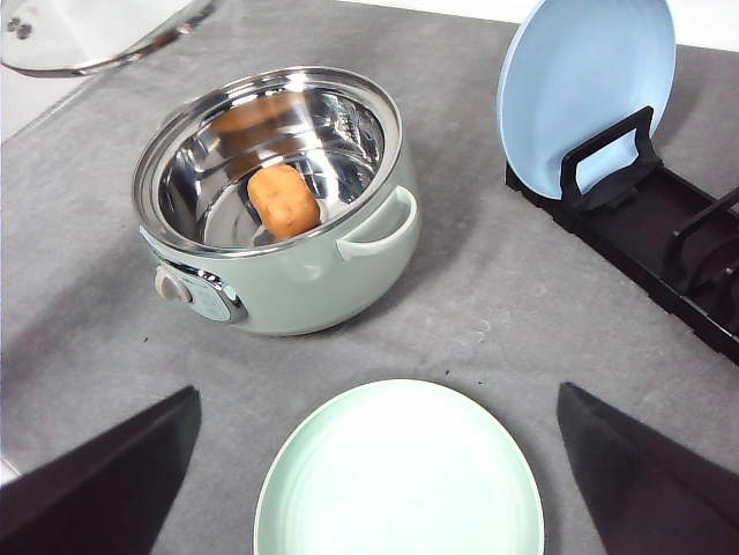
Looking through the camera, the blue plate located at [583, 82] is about 19in away.
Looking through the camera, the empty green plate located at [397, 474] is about 16in away.
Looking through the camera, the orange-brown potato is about 19in away.
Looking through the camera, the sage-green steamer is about 16in away.
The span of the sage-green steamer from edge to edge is 9in.
